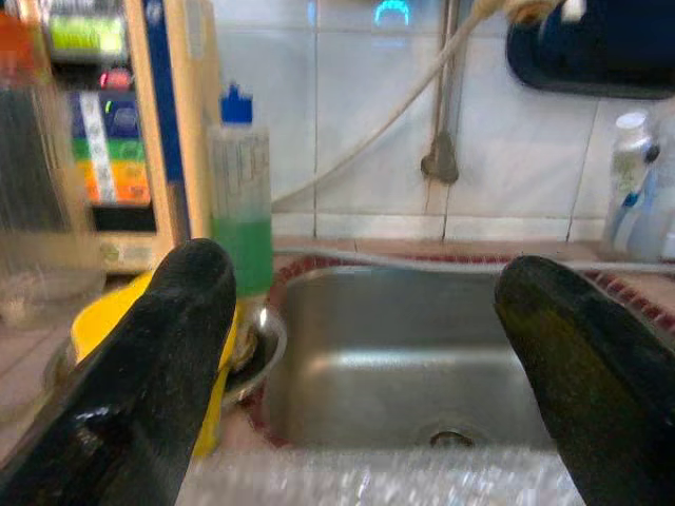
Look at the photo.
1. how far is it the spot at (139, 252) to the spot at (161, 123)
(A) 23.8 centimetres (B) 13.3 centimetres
B
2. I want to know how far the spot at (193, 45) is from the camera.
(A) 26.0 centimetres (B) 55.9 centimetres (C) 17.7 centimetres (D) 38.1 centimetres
D
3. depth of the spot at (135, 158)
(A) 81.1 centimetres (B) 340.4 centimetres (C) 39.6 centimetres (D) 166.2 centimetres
C
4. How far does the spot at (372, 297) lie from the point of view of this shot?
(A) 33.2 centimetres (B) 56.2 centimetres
B
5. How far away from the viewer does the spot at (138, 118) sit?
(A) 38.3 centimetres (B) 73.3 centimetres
A
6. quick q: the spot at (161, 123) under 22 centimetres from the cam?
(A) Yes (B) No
B
